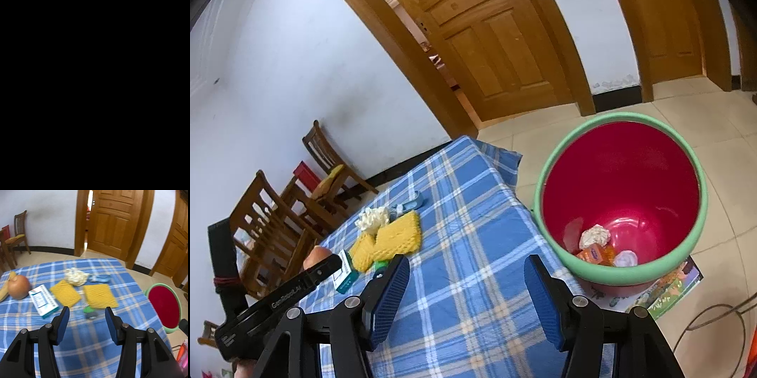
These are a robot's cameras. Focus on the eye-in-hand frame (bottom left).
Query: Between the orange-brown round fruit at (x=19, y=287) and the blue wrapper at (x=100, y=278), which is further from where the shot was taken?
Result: The blue wrapper, it's more distant.
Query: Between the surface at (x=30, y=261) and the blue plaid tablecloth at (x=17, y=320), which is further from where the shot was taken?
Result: The surface at (x=30, y=261), it's more distant.
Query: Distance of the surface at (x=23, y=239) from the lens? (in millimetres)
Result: About 1042 mm.
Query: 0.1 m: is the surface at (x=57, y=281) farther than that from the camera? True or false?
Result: True.
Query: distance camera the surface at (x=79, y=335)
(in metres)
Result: Approximately 0.168 m.
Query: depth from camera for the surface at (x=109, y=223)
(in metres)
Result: About 1.191 m from the camera.
